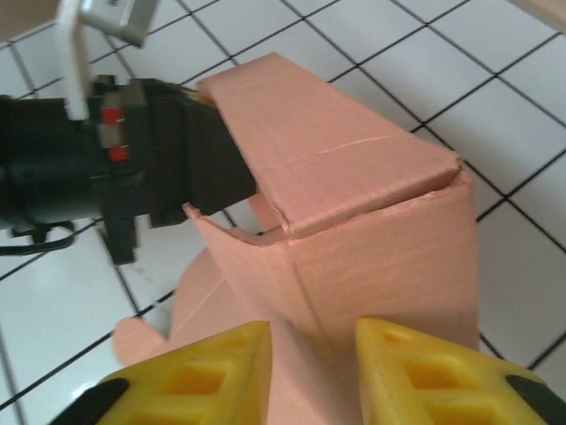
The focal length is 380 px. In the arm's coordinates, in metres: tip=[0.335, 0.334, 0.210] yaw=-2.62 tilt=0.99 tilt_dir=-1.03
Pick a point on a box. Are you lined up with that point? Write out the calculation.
Box: pixel (372, 254)
Spot straight below the gripper: (313, 339)
Error right in the picture ≈ 0.014 m
Error up in the picture ≈ 0.014 m
Picture right, in the arm's axes = (cos(yaw), sin(yaw)) = (cos(-2.62), sin(-2.62)) = (-0.867, -0.498)
Picture up, in the arm's axes = (-sin(yaw), cos(yaw)) = (0.498, -0.867)
Move = error right × picture right + error up × picture up = 0.014 × (-0.867, -0.498) + 0.014 × (0.498, -0.867) = (-0.005, -0.019) m
Target = tip + move = (0.335, 0.334) + (-0.005, -0.019) = (0.330, 0.315) m
Length of the move = √((-0.005)² + (-0.019)²) = 0.01965 m
Lined up (within 0.02 m)? 0.01965 < 0.02, so yes
